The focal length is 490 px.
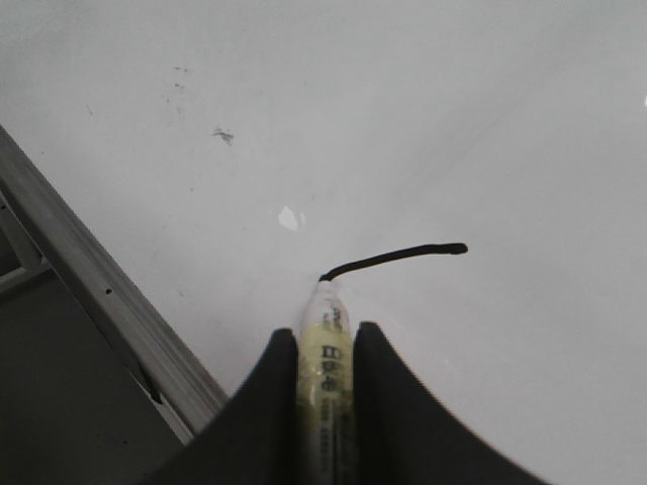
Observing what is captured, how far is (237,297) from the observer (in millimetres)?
206

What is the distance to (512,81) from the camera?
17.7 centimetres

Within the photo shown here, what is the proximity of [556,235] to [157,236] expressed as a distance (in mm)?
166

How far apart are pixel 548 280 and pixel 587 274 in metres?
0.012

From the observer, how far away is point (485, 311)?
0.169m

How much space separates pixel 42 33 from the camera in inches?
11.25

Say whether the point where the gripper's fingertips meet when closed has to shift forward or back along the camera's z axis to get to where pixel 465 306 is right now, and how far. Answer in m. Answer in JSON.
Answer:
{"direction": "forward", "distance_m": 0.054}

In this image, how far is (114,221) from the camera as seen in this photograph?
0.783 feet

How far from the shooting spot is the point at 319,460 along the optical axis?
8.9 centimetres

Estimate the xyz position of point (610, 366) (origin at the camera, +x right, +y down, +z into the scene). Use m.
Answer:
(0.086, 0.041, 0.152)

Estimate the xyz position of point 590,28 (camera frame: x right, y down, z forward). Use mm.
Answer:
(89, -69, 169)

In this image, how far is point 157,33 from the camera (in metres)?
0.250

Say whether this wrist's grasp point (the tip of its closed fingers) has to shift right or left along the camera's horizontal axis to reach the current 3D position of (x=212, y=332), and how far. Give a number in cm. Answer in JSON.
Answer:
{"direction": "left", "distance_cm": 4.9}

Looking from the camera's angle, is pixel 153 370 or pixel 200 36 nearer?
pixel 153 370

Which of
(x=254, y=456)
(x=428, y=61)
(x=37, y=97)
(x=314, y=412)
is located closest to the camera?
(x=254, y=456)

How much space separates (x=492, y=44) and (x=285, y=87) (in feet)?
0.279

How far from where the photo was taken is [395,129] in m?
0.191

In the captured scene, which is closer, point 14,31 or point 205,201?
point 205,201

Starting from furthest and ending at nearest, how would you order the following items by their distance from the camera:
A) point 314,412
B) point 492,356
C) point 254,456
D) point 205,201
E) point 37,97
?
1. point 37,97
2. point 205,201
3. point 492,356
4. point 314,412
5. point 254,456

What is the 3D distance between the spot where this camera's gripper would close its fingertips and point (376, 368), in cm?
2.8

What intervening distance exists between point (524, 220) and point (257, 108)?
12.1 cm

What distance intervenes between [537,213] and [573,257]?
1.8cm

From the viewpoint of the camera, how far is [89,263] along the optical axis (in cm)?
23.7

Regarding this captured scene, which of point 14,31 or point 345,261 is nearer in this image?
point 345,261

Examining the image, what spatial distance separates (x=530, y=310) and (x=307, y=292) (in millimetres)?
81

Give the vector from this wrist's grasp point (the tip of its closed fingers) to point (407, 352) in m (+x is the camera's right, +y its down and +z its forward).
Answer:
(0.028, 0.011, 0.060)

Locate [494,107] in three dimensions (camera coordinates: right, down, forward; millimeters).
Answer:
(60, -45, 178)
